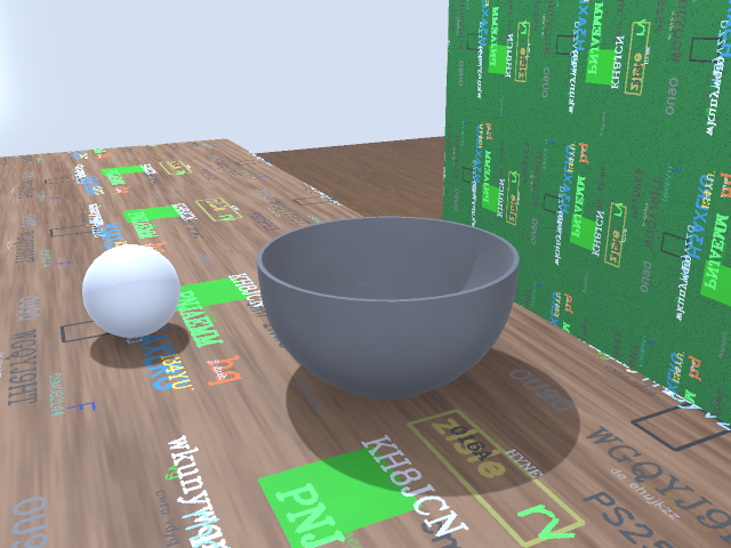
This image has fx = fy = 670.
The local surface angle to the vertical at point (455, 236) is 2 deg.
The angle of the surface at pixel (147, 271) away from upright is 40 deg.
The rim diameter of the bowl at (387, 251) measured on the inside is 9.8 centimetres.
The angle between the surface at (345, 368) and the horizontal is 66 deg.
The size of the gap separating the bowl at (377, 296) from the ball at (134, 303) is 5.3 centimetres.
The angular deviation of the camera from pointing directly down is 69 deg.
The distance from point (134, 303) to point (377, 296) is 10.8 centimetres.
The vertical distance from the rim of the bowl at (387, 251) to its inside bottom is 4.5 centimetres.
